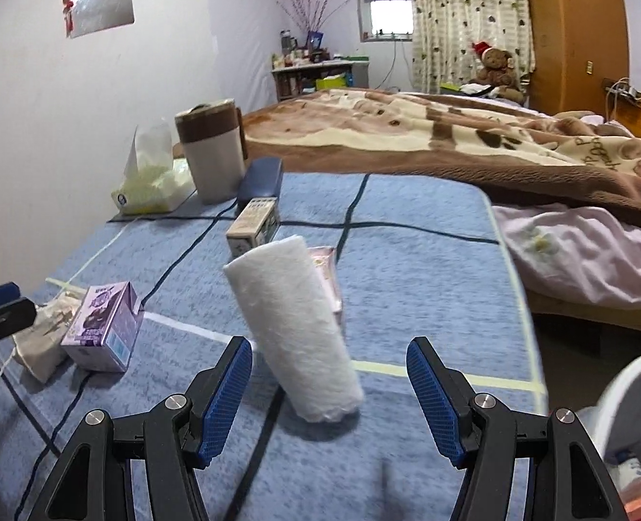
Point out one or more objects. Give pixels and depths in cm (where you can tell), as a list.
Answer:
- carton (105, 328): 16.9 cm
- bed (478, 152): 61.1 cm
- leaning white paper roll (295, 325): 14.2 cm
- pink packet (329, 277)

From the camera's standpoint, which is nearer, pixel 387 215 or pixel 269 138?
pixel 387 215

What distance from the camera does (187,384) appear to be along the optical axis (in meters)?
0.170

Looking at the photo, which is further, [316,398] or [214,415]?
[316,398]

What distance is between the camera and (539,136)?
2.225 feet

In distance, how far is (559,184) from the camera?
0.377 m

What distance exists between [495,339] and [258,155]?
2.082ft

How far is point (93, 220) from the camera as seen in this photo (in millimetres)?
1067

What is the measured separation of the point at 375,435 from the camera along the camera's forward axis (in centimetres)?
13.6

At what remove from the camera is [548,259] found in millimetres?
374

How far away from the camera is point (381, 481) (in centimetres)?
11.5

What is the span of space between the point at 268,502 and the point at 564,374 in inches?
32.23

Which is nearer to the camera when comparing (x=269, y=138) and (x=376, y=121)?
(x=269, y=138)

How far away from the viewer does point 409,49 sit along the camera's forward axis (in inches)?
77.76

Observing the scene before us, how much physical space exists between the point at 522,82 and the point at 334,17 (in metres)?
1.696

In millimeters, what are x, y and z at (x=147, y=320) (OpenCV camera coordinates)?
(-149, 51, 221)

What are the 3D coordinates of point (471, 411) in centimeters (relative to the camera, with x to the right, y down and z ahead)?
(4.2, 4.2, 6.7)

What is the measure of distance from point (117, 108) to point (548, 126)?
1796 millimetres
